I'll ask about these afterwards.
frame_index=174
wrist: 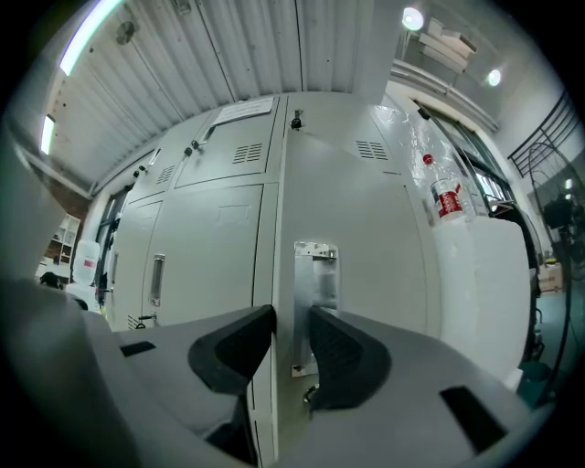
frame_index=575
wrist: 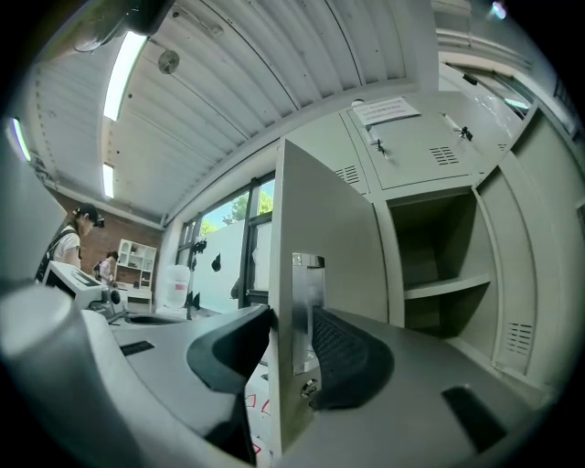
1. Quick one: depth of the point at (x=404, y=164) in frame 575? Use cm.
Depth: 27.4 cm.
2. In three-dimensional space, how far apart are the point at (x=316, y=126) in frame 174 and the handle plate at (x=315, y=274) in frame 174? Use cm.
37.2 cm or so.
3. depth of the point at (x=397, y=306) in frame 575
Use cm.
Roughly 21.6 cm.
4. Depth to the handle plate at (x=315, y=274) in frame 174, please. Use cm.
About 10.6 cm from the camera.
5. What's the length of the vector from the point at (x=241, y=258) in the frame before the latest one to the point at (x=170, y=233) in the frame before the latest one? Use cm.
My estimate is 19.0 cm.
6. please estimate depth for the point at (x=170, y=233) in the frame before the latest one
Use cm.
Maybe 24.1 cm.
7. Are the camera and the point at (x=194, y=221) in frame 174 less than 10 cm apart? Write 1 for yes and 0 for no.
0
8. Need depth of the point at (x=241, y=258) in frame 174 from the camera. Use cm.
I'd estimate 21.2 cm.
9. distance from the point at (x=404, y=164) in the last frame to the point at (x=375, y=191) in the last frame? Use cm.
Roughly 11.8 cm.
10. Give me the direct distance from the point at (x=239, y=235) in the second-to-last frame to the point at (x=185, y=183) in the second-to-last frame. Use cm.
About 23.1 cm.
